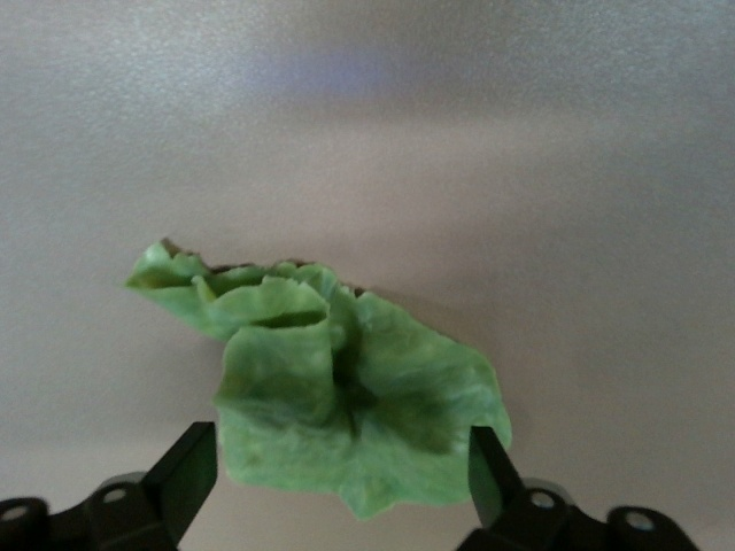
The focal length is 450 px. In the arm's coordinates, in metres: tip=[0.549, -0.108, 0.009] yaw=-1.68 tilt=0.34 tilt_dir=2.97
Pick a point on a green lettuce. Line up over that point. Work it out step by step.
Green lettuce: pixel (346, 398)
Where the gripper would land: (343, 443)
Offset right in the picture ≈ 0.002 m
Offset up in the picture ≈ 0.018 m
Picture right, in the arm's axes = (cos(yaw), sin(yaw)) = (cos(-1.68), sin(-1.68)) = (-0.109, -0.994)
Picture up, in the arm's axes = (-sin(yaw), cos(yaw)) = (0.994, -0.109)
Move = offset right × picture right + offset up × picture up = 0.002 × (-0.109, -0.994) + 0.018 × (0.994, -0.109) = (0.018, -0.004) m
Target = tip + move = (0.549, -0.108) + (0.018, -0.004) = (0.567, -0.112) m
Distance to move = √(0.018² + (-0.004)²) = 0.018 m
Already lined up (within 0.02 m)? 0.018 < 0.02, so yes
